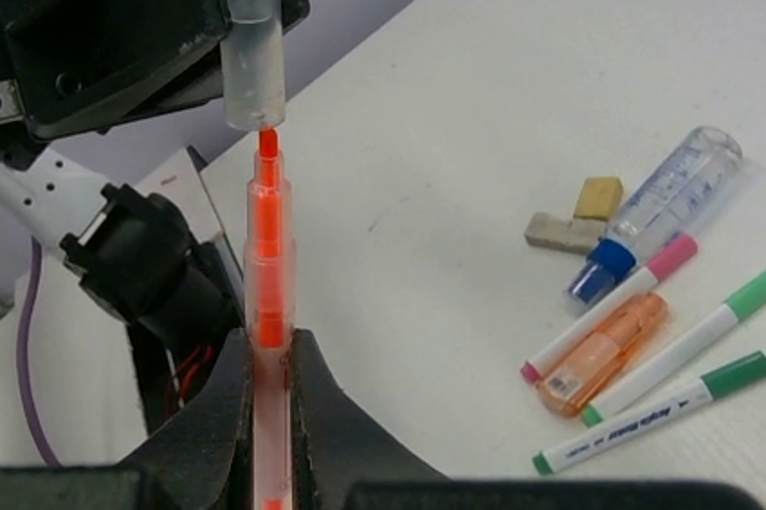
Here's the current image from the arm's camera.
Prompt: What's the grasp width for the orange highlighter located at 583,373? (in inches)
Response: Just about 0.9 inches.

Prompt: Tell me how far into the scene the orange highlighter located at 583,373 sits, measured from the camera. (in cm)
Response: 38.0 centimetres or so.

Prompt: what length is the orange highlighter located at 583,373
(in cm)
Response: Approximately 8.6 centimetres.

